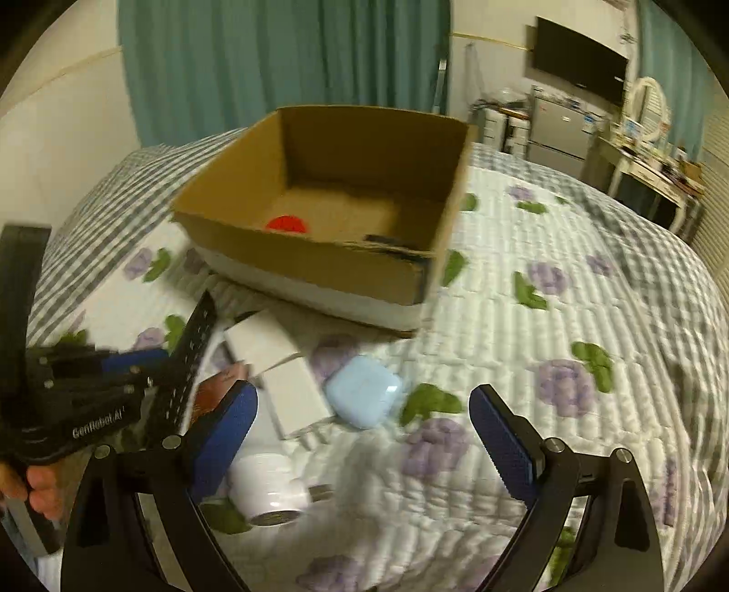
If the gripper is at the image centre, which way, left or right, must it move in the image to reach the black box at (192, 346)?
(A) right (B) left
(B)
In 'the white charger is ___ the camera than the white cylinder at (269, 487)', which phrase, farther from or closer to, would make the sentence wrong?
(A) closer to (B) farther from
(A)
